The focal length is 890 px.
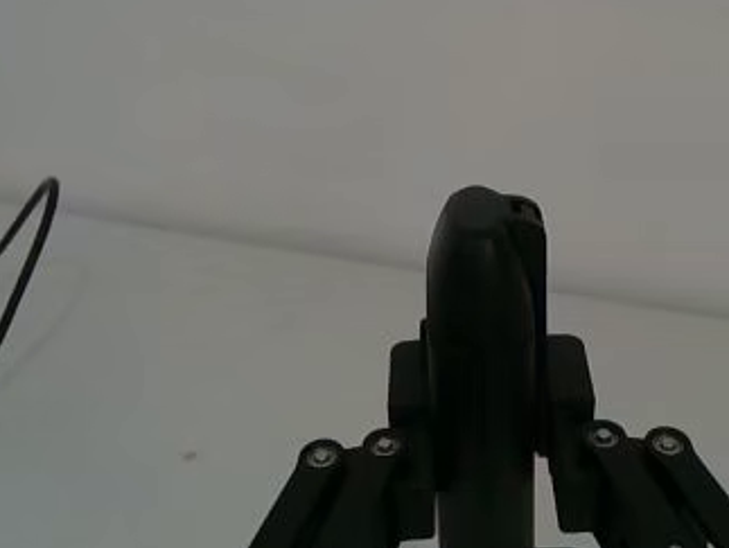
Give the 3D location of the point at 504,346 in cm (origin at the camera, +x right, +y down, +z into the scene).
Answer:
(2.4, 1.2, 15.0)

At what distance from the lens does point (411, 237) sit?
530 mm

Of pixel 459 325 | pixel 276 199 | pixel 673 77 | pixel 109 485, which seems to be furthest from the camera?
pixel 276 199

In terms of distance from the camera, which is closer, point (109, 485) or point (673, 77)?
point (109, 485)

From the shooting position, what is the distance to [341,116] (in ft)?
1.659

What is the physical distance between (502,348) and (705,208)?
0.356 m

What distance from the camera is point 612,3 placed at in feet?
1.398

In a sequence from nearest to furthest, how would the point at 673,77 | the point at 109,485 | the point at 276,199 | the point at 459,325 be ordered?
the point at 459,325 < the point at 109,485 < the point at 673,77 < the point at 276,199

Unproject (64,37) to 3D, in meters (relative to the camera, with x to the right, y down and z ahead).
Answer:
(-0.179, -0.143, 0.539)

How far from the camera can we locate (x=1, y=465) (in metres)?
0.347

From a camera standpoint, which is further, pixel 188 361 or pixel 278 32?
pixel 278 32

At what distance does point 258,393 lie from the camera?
14.63 inches

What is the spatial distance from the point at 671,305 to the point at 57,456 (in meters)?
0.330

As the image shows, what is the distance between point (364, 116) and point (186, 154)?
0.120 m

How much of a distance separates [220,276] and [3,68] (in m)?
0.230

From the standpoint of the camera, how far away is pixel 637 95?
0.446 meters

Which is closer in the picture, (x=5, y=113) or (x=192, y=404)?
(x=192, y=404)

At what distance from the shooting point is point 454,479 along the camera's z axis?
0.516ft

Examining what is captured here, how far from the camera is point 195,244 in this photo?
1.591 feet

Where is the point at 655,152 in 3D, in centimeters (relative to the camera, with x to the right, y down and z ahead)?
(15.5, -6.5, 45.8)

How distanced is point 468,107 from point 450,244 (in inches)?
13.66

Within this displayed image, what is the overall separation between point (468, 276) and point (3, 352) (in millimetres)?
314

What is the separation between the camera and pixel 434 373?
0.155 meters
